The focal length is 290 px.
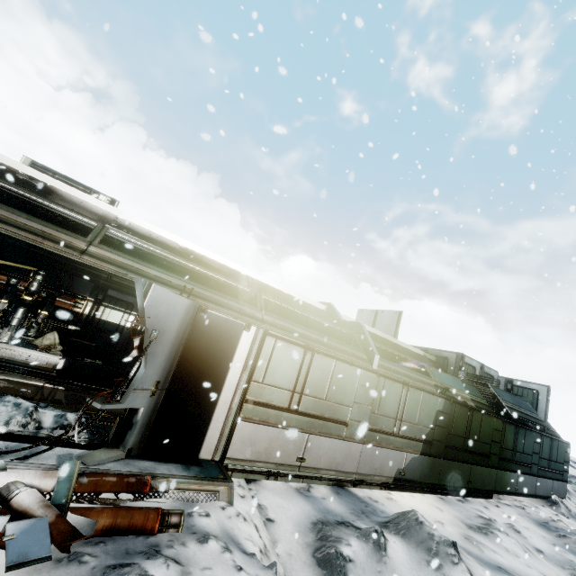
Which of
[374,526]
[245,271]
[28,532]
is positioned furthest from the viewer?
[245,271]

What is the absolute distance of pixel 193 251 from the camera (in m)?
8.21

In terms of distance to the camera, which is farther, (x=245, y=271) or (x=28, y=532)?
(x=245, y=271)

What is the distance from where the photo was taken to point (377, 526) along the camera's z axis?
486 centimetres

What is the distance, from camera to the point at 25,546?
2660mm

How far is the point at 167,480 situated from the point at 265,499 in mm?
2017

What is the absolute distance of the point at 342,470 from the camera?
7.00 m

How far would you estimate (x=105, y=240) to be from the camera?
30.0 ft

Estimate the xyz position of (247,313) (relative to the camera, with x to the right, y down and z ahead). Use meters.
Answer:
(-0.89, 0.57, 6.42)

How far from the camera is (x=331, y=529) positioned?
4879mm

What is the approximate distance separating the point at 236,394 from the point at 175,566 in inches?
122

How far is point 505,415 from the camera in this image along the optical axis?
1193 centimetres

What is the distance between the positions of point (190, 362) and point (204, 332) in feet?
1.98

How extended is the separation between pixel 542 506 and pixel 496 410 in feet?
16.1

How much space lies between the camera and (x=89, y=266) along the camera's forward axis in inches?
412

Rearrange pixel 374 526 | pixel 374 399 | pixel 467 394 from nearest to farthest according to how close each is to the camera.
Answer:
pixel 374 526, pixel 374 399, pixel 467 394

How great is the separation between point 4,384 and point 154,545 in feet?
21.8

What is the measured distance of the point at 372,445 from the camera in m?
7.52

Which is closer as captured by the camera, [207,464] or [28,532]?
[28,532]

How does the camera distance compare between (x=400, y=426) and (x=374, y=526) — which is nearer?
(x=374, y=526)

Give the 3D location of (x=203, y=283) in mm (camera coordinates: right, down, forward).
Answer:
(-3130, -184, 10711)

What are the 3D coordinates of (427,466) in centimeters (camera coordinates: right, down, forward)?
(420, 536, 864)

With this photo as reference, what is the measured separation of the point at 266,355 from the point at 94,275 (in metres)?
8.38
